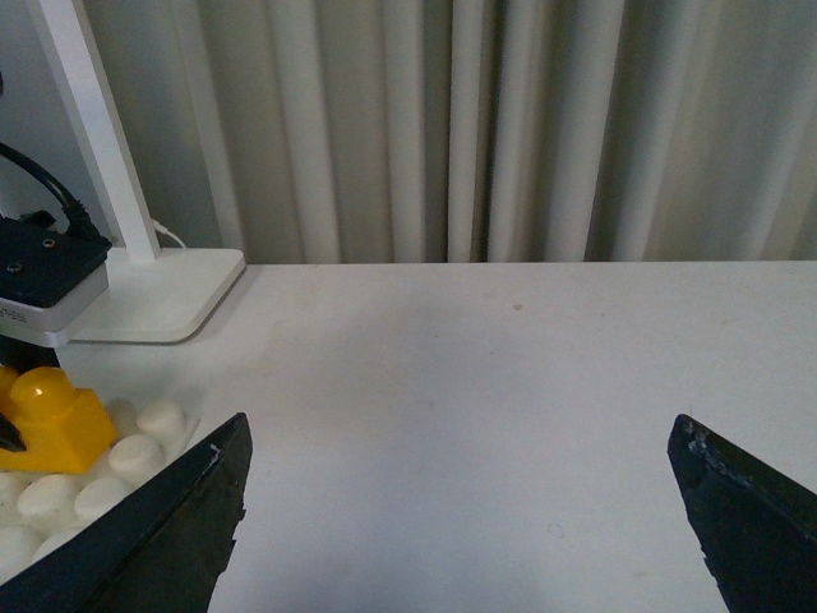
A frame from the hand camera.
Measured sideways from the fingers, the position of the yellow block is 0.193 metres left.
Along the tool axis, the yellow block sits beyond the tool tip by 0.123 metres.
